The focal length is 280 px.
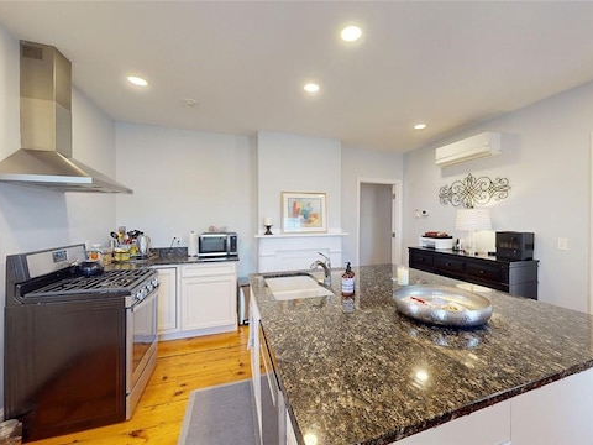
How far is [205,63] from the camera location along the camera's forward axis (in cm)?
224

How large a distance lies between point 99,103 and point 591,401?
13.7 feet

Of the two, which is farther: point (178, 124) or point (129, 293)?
point (178, 124)

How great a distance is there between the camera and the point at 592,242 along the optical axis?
2.20 metres

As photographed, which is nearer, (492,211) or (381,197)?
(492,211)

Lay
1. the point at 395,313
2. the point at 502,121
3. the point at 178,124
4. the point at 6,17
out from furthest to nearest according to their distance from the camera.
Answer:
the point at 178,124
the point at 502,121
the point at 6,17
the point at 395,313

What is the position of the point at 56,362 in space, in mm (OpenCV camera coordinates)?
(-1462, 866, 1898)

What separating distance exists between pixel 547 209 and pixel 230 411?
3.35 metres

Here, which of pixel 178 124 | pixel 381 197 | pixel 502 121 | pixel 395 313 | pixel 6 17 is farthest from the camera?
pixel 381 197

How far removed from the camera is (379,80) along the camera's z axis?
2.37 meters

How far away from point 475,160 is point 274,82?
8.57 feet

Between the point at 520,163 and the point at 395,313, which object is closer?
the point at 395,313

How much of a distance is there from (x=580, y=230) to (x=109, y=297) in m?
3.82

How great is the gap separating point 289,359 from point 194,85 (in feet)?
8.37

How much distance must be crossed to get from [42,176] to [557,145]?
4109 mm

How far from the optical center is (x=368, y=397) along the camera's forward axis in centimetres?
67

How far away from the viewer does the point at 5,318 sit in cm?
191

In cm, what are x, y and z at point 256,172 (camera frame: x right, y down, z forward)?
(-53, -70, 404)

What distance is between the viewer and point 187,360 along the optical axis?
2825 millimetres

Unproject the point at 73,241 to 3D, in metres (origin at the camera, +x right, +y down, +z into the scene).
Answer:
(-1.93, 0.17, 2.69)

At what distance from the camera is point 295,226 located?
397cm

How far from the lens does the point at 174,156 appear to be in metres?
3.87

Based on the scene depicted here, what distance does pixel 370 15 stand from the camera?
1.62 m
